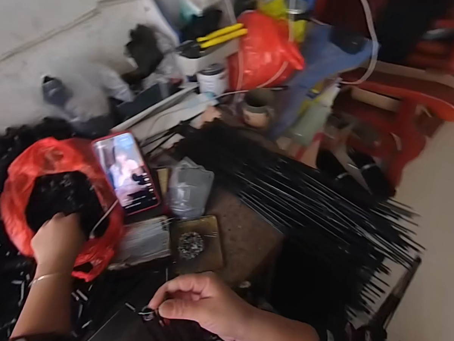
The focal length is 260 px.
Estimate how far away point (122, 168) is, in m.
0.495
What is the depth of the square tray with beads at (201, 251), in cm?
53.2
